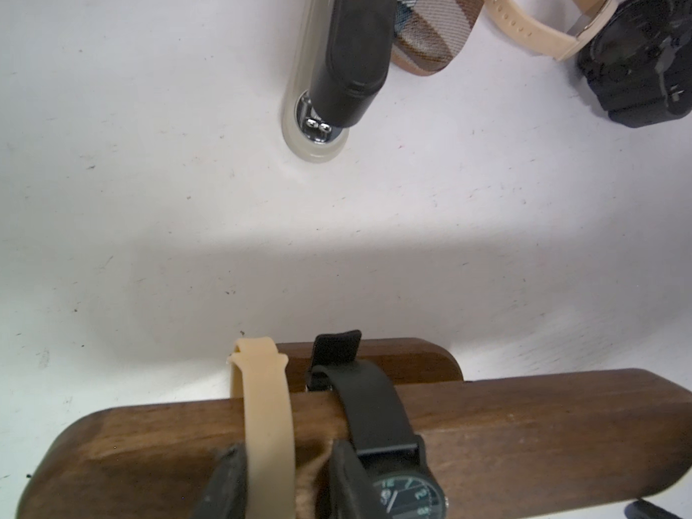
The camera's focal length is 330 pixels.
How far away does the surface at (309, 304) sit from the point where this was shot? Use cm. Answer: Looks like 19 cm.
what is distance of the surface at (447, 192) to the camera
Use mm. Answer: 220 mm from the camera.
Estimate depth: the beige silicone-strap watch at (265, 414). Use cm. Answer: About 9 cm.
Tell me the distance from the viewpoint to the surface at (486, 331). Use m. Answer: Looks like 0.23 m.
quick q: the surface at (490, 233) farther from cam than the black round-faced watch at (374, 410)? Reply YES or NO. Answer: YES
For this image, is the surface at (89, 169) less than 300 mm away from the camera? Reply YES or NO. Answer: YES
